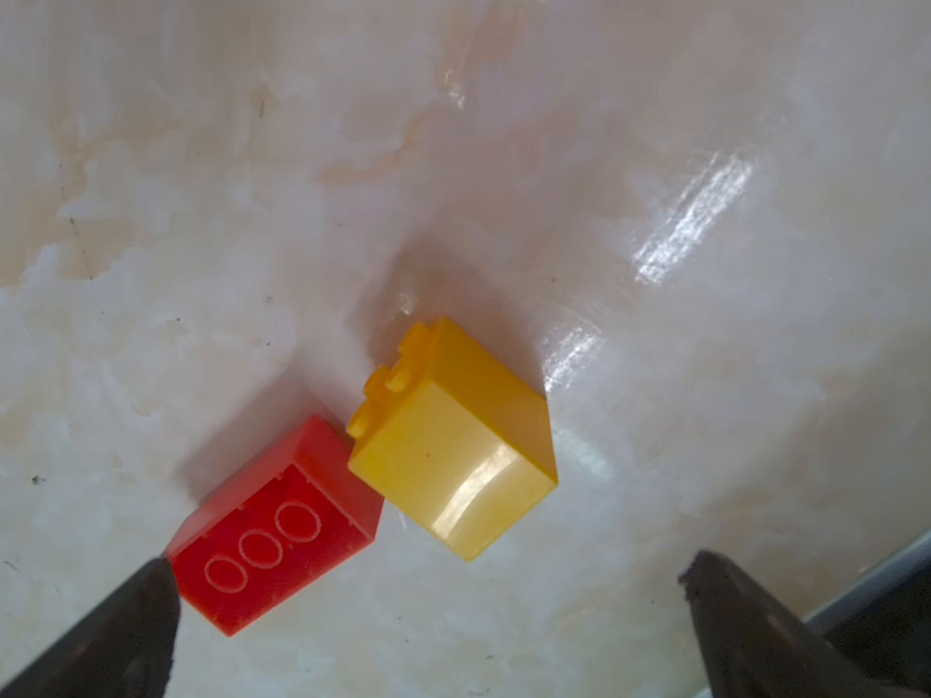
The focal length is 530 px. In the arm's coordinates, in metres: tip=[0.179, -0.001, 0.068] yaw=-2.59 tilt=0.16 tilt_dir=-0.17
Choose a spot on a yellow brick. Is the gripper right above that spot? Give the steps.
Yellow brick: pixel (454, 437)
Spot straight below the gripper: (446, 483)
Offset right in the picture ≈ 0.002 m
Offset up in the picture ≈ 0.011 m
Picture right, in the arm's axes = (cos(yaw), sin(yaw)) = (cos(-2.59), sin(-2.59)) = (-0.852, -0.524)
Picture up, in the arm's axes = (-sin(yaw), cos(yaw)) = (0.524, -0.852)
Move = offset right × picture right + offset up × picture up = 0.002 × (-0.852, -0.524) + 0.011 × (0.524, -0.852) = (0.004, -0.010) m
Goal = tip + move = (0.179, -0.001) + (0.004, -0.010) = (0.183, -0.011) m
Distance to move = √(0.004² + (-0.010)²) = 0.011 m
Lined up (within 0.02 m)? 0.011 < 0.02, so yes
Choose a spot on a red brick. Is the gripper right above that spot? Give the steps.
Red brick: pixel (277, 537)
Spot straight below the gripper: (446, 483)
Offset right in the picture ≈ -0.047 m
Offset up in the picture ≈ -0.030 m
Picture right, in the arm's axes = (cos(yaw), sin(yaw)) = (cos(-2.59), sin(-2.59)) = (-0.852, -0.524)
Picture up, in the arm's axes = (-sin(yaw), cos(yaw)) = (0.524, -0.852)
Move = offset right × picture right + offset up × picture up = -0.047 × (-0.852, -0.524) + (-0.030) × (0.524, -0.852) = (0.024, 0.050) m
Goal = tip + move = (0.179, -0.001) + (0.024, 0.050) = (0.203, 0.049) m
Distance to move = √(0.024² + 0.050²) = 0.055 m
Lined up (within 0.02 m)? 0.055 ≥ 0.02, so no
